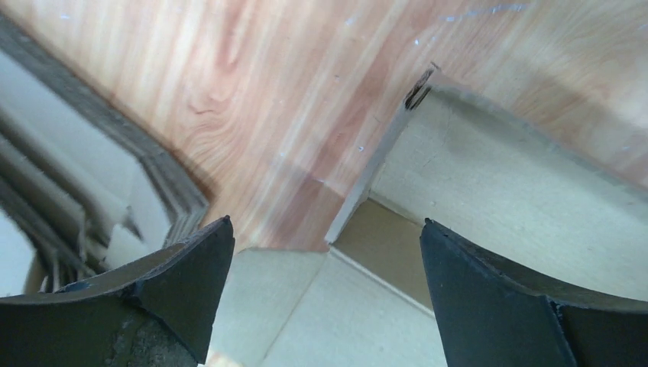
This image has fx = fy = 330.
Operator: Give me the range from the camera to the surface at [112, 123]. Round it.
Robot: around 25 centimetres
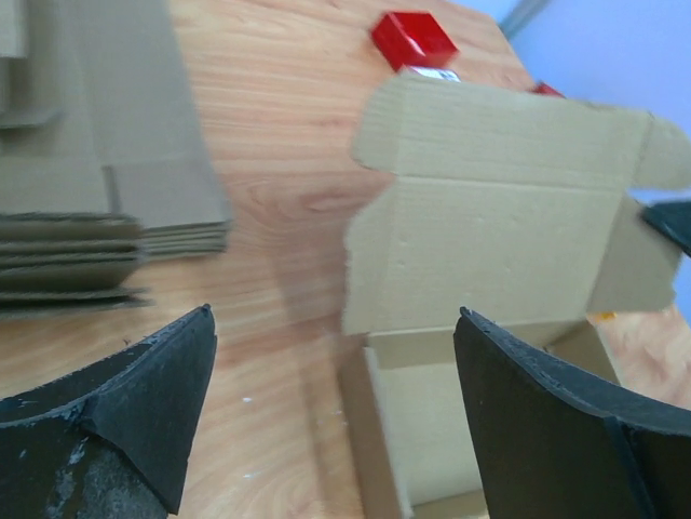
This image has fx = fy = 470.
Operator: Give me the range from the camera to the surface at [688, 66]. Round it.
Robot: around 66 centimetres
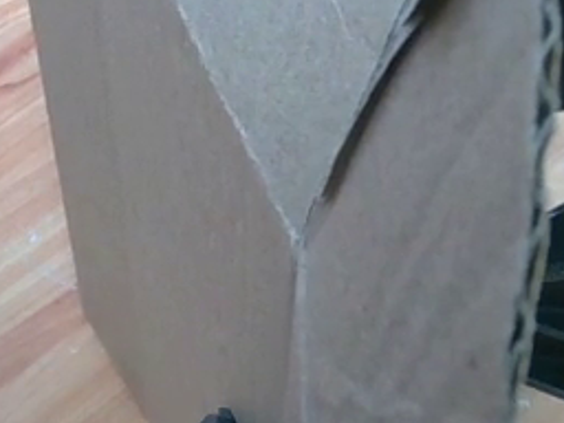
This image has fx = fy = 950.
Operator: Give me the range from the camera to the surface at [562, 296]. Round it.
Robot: around 21 centimetres
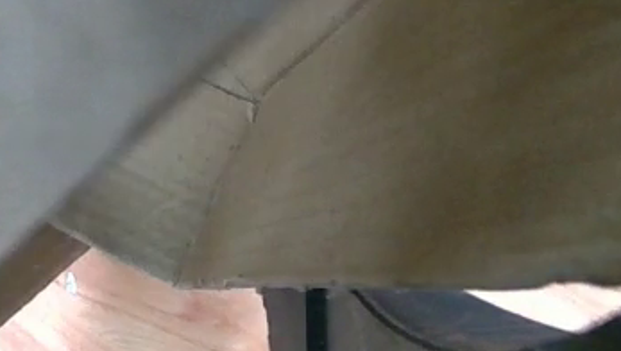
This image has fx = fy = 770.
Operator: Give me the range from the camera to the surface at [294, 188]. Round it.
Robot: around 11 centimetres
